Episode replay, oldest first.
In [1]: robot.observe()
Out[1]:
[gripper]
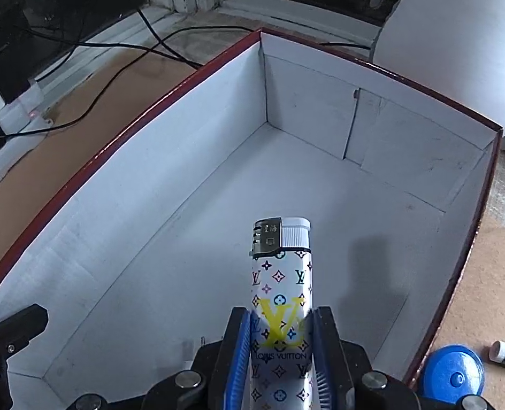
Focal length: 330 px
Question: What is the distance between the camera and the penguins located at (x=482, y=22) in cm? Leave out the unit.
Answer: 18.6

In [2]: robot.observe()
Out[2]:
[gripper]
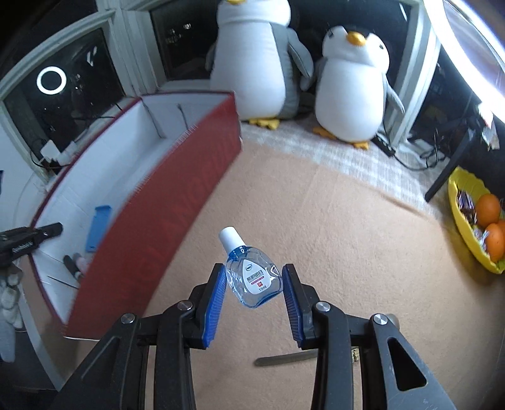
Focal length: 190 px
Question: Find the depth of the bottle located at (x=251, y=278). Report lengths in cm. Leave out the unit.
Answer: 11.1

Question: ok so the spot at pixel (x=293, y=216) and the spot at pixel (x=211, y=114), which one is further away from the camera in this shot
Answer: spot at pixel (x=293, y=216)

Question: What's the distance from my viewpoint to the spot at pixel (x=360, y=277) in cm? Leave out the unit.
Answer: 18.9

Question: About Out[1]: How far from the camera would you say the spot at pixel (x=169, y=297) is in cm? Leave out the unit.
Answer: 22.3

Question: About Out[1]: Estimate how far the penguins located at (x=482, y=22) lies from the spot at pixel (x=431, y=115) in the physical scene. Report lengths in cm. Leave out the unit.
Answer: 10.8

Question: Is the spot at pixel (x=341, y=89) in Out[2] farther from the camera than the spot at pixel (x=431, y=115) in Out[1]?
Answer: yes

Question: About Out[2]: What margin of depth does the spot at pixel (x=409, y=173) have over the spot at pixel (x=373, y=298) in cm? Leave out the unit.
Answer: 8.9

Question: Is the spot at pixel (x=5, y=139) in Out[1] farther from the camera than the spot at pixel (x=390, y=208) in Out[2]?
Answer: yes

